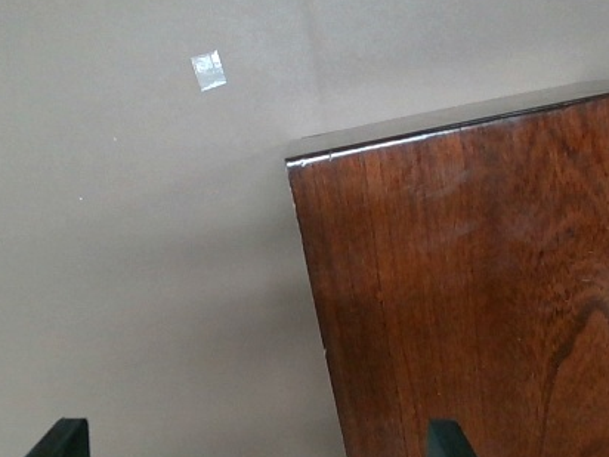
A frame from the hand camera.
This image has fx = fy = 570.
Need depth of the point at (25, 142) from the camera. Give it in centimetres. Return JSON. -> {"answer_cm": 51.1}
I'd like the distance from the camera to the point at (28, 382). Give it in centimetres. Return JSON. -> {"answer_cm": 55.5}
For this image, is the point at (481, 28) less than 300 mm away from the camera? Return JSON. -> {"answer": false}
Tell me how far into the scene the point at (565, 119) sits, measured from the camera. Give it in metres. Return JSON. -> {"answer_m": 0.307}
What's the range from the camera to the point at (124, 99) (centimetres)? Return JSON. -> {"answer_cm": 50.5}
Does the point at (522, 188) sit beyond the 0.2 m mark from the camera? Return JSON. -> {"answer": true}
